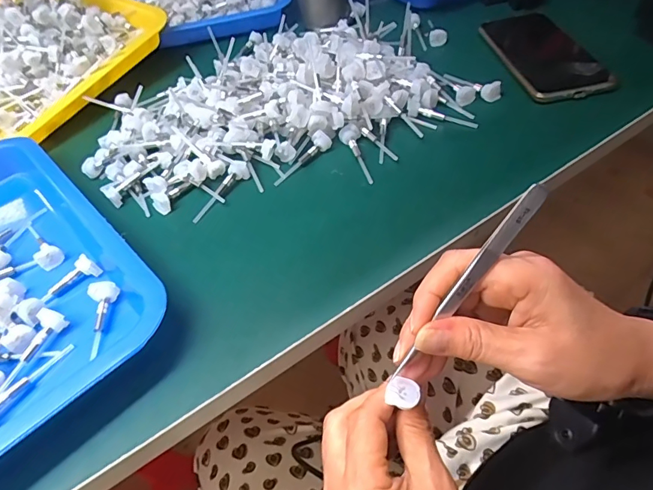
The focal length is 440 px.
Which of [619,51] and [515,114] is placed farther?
[619,51]

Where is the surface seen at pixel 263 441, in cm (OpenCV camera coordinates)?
(-7.1, 22.1, 49.9)

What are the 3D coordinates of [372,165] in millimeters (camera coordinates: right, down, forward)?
(40, -69, 388)

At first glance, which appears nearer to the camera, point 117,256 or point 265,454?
point 117,256

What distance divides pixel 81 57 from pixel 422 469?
549mm

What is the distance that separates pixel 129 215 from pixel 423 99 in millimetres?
289

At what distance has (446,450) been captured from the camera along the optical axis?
414mm

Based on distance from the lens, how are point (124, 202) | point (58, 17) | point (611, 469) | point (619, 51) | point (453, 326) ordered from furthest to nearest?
point (58, 17) > point (619, 51) > point (124, 202) > point (611, 469) > point (453, 326)

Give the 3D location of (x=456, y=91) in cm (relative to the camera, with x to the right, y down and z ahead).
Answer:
(12.6, -14.8, 43.0)

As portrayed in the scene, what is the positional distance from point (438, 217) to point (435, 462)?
0.18m

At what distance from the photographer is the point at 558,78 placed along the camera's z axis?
768 mm

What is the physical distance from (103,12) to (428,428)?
60.2 centimetres

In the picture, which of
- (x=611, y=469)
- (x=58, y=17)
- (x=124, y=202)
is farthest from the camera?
(x=58, y=17)

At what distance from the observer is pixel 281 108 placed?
1.383 ft

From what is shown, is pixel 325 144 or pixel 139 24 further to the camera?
pixel 139 24

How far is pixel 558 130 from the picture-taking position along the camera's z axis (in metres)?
0.39

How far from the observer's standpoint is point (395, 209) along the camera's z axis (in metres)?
0.36

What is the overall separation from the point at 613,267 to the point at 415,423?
1.13 m

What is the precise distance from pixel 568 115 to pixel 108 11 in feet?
1.85

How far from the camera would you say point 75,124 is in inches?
20.23

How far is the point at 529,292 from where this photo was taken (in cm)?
22.2

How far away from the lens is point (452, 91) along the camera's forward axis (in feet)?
1.42

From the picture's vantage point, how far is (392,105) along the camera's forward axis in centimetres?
41.0
